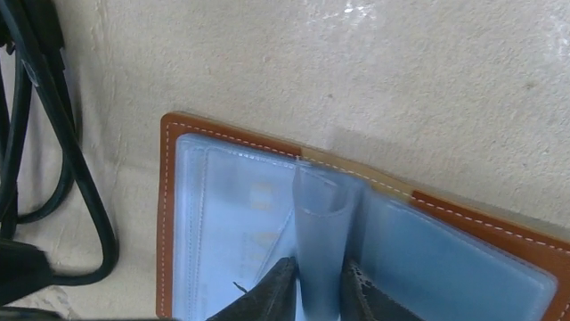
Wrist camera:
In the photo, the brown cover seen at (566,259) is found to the right of the gripper.
